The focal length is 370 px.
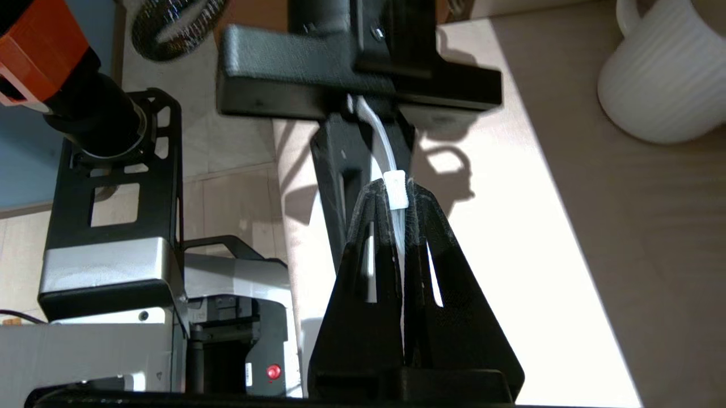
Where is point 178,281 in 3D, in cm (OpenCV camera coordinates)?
(-24.3, 10.0, 46.9)

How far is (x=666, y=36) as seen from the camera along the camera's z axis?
235 millimetres

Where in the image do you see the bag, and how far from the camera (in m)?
(395, 187), 0.117 m

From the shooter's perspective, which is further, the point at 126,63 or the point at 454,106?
the point at 126,63

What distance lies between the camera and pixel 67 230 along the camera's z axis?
452mm

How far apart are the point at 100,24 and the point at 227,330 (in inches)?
52.69

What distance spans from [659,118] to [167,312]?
0.52 meters

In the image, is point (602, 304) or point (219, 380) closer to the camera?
point (602, 304)

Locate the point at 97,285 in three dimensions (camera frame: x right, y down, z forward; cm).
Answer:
(-31.8, 9.5, 42.4)

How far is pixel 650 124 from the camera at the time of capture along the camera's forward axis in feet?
0.91

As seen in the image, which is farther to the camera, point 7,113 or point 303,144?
point 7,113

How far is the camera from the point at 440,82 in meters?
0.17

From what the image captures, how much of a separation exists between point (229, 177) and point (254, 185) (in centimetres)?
9.5

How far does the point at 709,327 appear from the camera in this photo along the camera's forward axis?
24.2cm

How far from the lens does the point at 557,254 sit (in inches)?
10.43

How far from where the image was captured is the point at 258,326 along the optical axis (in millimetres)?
788

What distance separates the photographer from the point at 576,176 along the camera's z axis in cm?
28.6

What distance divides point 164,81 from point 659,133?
1.58 metres
